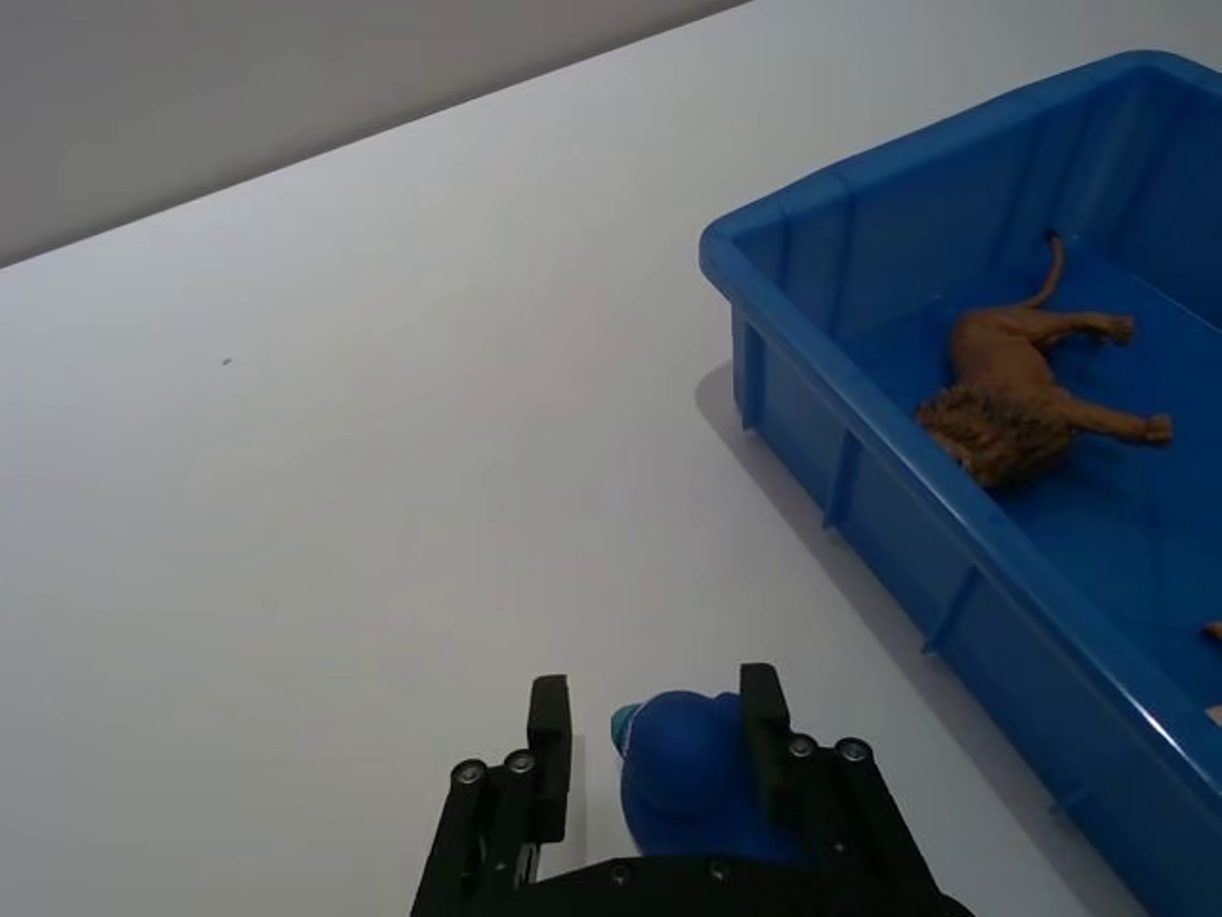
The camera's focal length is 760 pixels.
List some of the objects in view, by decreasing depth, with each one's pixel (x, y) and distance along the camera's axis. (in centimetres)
brown lion figurine: [1005, 419]; 20.3 cm
blue rubber duck: [688, 788]; 14.1 cm
blue plastic bin: [1074, 604]; 13.7 cm

